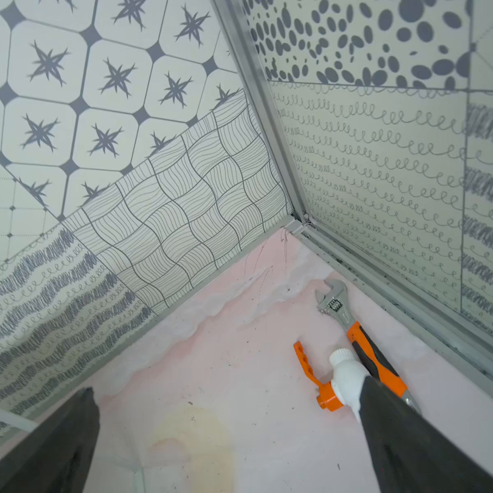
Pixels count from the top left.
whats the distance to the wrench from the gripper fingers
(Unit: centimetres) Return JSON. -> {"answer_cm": 36.0}
